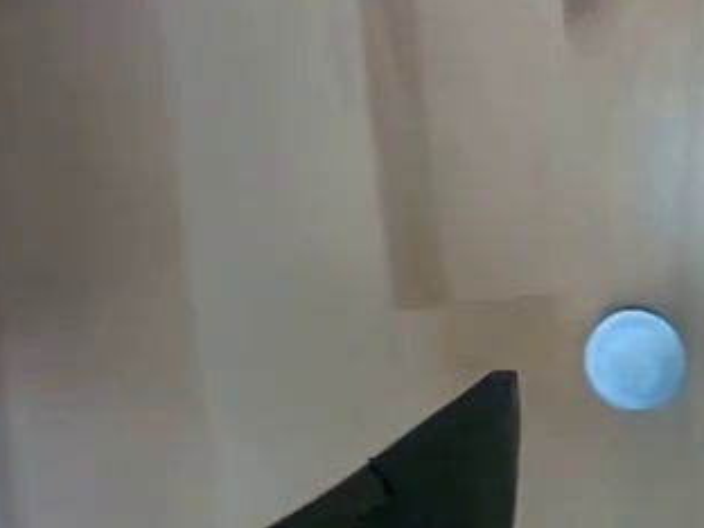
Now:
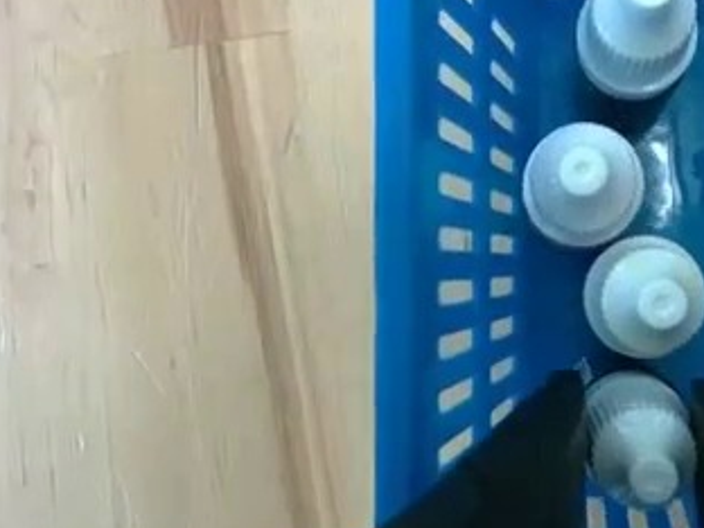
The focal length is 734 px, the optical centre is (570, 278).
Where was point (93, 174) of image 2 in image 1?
out of view
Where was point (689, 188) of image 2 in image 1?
out of view
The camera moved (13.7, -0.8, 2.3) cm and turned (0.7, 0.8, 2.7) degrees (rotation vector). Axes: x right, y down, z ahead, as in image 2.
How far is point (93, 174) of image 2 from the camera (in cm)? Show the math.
In image 1: out of view, so can't triangulate
Depth by eye ≈ 13.9 cm
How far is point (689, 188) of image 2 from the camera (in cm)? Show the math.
In image 1: out of view, so can't triangulate
Depth by eye ≈ 13.9 cm
